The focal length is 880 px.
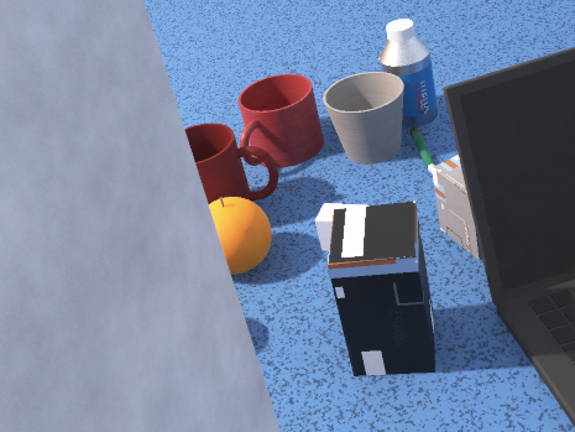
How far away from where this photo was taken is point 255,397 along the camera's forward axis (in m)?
0.569

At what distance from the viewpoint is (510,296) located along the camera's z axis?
758 mm

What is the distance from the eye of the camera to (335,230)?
70.0 cm

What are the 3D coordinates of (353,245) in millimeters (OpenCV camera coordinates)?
(50, 23, 680)

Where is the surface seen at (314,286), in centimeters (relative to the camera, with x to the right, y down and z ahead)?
(2.6, 6.7, 84.1)

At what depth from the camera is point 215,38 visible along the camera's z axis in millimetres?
1361

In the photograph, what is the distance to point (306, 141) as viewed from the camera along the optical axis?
3.314ft

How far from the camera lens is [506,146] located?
2.366 feet

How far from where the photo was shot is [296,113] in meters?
0.986

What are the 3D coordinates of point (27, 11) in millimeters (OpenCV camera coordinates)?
(-100, -79, 331)

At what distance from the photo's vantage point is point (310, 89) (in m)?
0.999

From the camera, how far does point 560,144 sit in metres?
0.728
